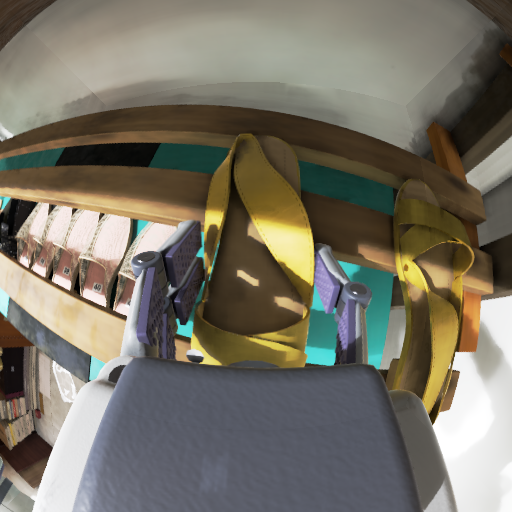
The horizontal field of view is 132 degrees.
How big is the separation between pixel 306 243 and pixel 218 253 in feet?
0.200

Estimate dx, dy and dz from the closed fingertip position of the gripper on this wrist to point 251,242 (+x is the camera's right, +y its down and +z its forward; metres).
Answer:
(-0.003, -0.015, 0.020)

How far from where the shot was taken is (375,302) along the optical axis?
1.034ft

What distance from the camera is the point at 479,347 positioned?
0.303 meters

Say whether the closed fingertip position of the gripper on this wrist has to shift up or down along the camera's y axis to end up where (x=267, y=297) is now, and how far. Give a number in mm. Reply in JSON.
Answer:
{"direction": "down", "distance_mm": 23}

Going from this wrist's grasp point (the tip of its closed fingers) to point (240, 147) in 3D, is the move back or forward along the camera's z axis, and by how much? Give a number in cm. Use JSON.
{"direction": "forward", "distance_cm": 3.6}

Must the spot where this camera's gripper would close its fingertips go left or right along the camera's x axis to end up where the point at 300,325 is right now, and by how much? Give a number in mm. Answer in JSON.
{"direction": "right", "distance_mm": 24}

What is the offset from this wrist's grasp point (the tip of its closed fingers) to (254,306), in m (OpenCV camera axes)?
(-0.001, 0.029, 0.016)

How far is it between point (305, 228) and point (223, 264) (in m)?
0.061

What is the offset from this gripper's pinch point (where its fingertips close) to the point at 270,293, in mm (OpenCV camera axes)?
(10, 20, 17)

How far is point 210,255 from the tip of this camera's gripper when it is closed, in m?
0.030

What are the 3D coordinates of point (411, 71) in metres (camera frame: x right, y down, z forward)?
(0.246, -0.292, 0.200)

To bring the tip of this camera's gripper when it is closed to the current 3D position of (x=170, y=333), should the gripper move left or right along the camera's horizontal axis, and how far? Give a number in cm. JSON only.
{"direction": "left", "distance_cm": 3.8}

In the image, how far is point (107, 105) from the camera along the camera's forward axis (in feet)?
1.263

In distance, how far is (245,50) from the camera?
0.253 m

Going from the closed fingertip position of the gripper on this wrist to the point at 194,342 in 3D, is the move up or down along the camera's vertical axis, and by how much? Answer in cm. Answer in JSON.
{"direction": "down", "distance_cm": 4.4}

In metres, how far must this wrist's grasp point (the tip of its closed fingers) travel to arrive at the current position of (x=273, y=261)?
0.022

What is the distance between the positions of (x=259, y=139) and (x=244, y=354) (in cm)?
16.3

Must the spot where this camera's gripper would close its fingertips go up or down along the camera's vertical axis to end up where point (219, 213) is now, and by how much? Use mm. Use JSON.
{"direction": "up", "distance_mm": 33}

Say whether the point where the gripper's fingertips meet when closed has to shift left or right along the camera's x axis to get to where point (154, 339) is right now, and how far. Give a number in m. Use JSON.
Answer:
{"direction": "left", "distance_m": 0.031}
